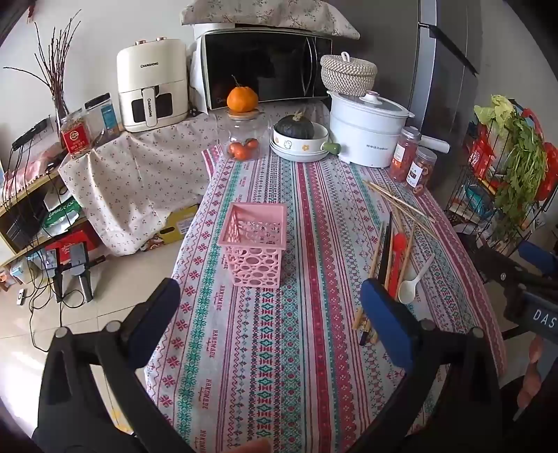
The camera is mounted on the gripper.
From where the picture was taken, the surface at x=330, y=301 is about 28cm away.
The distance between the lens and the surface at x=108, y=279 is 62cm.
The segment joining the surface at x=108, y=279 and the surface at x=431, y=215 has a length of 105cm.
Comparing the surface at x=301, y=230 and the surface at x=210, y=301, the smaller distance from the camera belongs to the surface at x=210, y=301.
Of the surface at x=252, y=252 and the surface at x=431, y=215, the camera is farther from the surface at x=431, y=215.
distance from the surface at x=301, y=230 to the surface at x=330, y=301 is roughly 15cm
